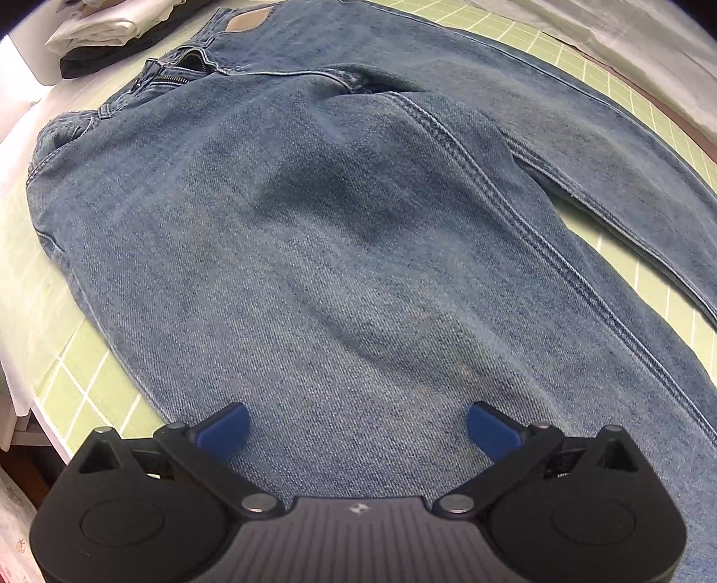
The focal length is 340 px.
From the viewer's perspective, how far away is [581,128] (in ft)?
0.706

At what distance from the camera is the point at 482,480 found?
0.069 m

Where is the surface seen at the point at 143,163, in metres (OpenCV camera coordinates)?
(-0.168, -0.131, 0.200)

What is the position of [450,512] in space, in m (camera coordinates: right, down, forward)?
(0.018, 0.036, 0.058)

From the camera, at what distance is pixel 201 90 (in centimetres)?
22.1

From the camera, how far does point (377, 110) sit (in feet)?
0.592

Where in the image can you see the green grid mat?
(80, 372)

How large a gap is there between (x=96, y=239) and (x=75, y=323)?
6.2 centimetres

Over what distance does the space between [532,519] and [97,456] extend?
111mm

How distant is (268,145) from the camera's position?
0.177m

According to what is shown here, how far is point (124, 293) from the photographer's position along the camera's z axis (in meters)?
0.172

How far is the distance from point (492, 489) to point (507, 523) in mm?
13

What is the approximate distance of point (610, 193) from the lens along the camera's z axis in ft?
0.641

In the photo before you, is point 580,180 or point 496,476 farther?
point 580,180

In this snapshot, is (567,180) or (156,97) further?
(156,97)

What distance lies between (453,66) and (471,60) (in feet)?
0.101

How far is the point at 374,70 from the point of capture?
0.196m

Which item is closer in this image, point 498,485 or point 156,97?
point 498,485
